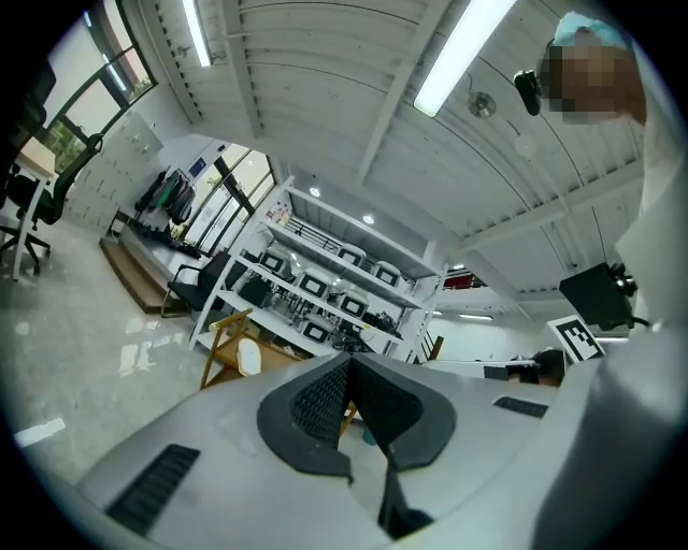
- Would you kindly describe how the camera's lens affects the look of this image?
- Strong fisheye distortion with dark corners
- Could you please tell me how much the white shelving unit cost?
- I can't tell the shelving unit's price from a photo.
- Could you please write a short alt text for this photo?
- A fisheye view past a dark gripper shows a bright workshop with white shelves, chairs and large windows.
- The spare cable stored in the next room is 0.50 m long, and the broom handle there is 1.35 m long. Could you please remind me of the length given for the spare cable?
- 0.50 m
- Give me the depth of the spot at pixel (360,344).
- about 1.73 m
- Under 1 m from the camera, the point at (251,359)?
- yes
